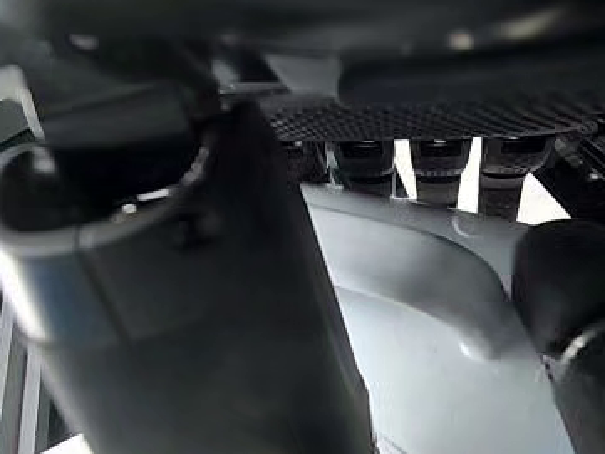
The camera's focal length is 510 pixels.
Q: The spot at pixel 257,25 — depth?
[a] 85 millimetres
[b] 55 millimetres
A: b
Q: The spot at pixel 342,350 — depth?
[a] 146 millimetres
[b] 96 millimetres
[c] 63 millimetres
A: c
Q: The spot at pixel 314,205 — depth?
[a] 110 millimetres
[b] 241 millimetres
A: a
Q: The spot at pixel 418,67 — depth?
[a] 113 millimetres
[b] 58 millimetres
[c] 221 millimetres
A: b
